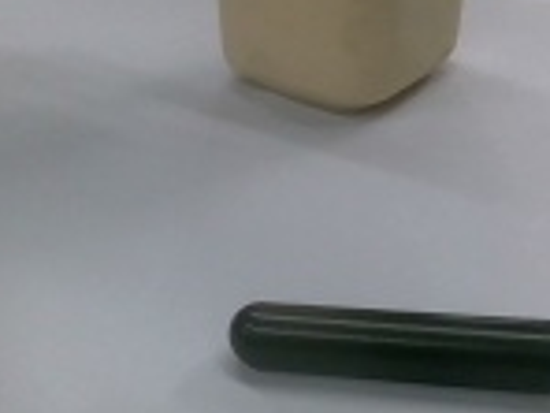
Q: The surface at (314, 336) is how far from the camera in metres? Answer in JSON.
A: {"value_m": 0.199}
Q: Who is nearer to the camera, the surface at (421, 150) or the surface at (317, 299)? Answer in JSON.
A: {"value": "surface at (317, 299)"}
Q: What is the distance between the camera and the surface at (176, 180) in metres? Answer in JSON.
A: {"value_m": 0.285}
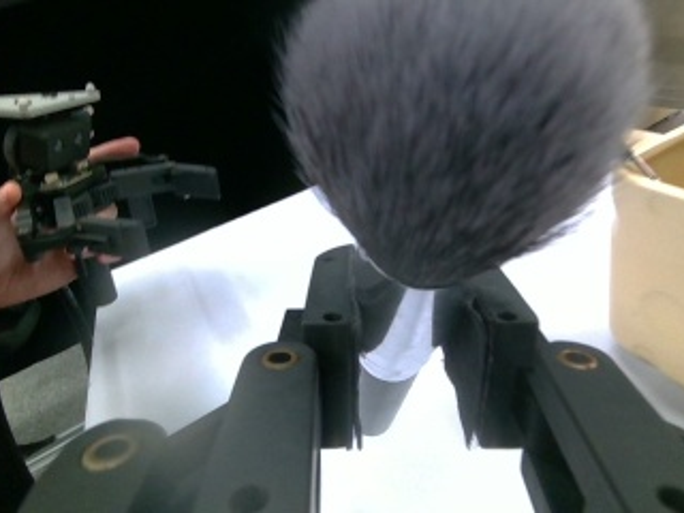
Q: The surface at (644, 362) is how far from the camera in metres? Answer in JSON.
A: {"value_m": 0.241}
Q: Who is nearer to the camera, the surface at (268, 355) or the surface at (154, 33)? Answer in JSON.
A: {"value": "surface at (268, 355)"}
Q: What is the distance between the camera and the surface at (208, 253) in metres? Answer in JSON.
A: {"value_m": 0.503}
